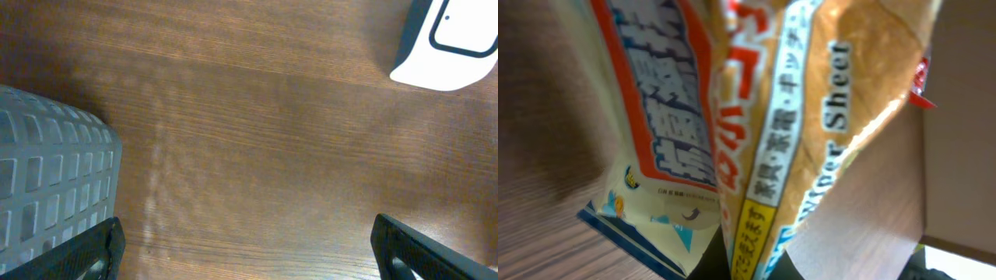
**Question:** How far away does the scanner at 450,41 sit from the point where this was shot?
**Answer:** 27.2 centimetres.

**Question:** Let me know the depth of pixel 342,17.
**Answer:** 34.4 centimetres.

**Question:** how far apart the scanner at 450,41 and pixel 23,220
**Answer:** 42.2 centimetres.

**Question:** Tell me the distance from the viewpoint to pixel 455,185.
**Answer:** 33.8 centimetres.

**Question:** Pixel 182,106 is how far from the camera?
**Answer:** 35.4 centimetres.

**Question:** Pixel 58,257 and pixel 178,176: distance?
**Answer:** 29.3 centimetres.

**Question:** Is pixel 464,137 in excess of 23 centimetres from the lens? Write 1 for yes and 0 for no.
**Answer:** 1

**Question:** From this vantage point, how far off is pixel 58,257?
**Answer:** 6.6 centimetres.

